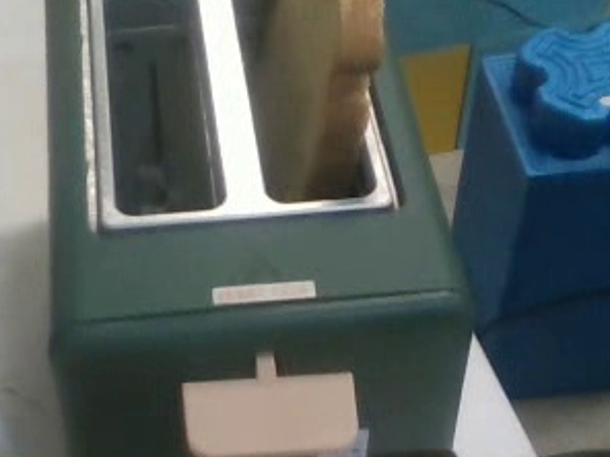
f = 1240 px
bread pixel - (324, 40)
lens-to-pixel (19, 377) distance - 53 cm
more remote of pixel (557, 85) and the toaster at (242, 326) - pixel (557, 85)
